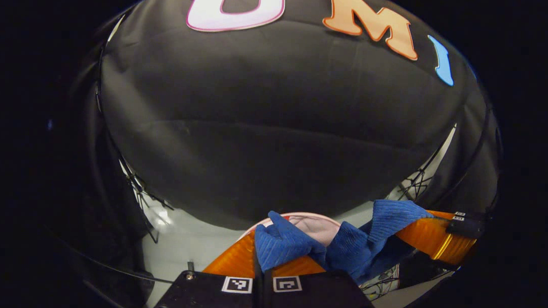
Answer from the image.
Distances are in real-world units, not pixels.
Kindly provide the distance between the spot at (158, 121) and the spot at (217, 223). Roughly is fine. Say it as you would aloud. Twenty-six inches.
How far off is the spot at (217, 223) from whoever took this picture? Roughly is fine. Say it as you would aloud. Thirty inches.
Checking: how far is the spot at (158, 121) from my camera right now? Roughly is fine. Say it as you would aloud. Sixteen inches.
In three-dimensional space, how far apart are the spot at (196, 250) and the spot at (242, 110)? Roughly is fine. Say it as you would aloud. Thirty-three inches.
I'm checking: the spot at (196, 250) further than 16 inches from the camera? Yes.
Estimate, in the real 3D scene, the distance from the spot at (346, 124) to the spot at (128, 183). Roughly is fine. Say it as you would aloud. Thirty-six inches.
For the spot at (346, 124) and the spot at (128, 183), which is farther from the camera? The spot at (128, 183).
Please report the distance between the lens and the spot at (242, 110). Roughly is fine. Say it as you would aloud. Sixteen inches.
